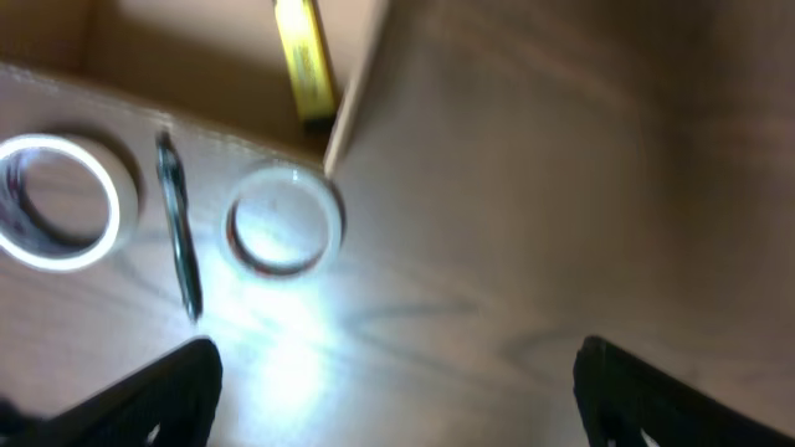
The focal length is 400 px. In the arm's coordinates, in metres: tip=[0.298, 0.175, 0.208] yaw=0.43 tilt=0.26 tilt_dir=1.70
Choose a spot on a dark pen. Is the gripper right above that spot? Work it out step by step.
Dark pen: at (169, 165)
Where the gripper would land: (372, 216)
Error right in the picture ≈ -0.148 m
Error up in the picture ≈ 0.038 m
Picture right, in the arm's axes = (cos(yaw), sin(yaw)) = (cos(0.43), sin(0.43)) = (0.909, 0.417)
Picture up, in the arm's axes = (-sin(yaw), cos(yaw)) = (-0.417, 0.909)
Move = error right × picture right + error up × picture up = -0.148 × (0.909, 0.417) + 0.038 × (-0.417, 0.909) = (-0.150, -0.027) m
Goal = tip + move = (0.298, 0.175) + (-0.150, -0.027) = (0.148, 0.148) m
Distance to move = √((-0.150)² + (-0.027)²) = 0.152 m
Lined up (within 0.02 m)? 0.152 ≥ 0.02, so no
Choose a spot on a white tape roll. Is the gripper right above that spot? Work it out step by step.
White tape roll: at (51, 255)
Where the gripper would land: (372, 216)
Error right in the picture ≈ -0.233 m
Error up in the picture ≈ -0.026 m
Picture right, in the arm's axes = (cos(yaw), sin(yaw)) = (cos(0.43), sin(0.43)) = (0.909, 0.417)
Picture up, in the arm's axes = (-sin(yaw), cos(yaw)) = (-0.417, 0.909)
Move = error right × picture right + error up × picture up = -0.233 × (0.909, 0.417) + (-0.026) × (-0.417, 0.909) = (-0.201, -0.121) m
Goal = tip + move = (0.298, 0.175) + (-0.201, -0.121) = (0.097, 0.054) m
Distance to move = √((-0.201)² + (-0.121)²) = 0.235 m
Lined up (within 0.02 m)? 0.235 ≥ 0.02, so no
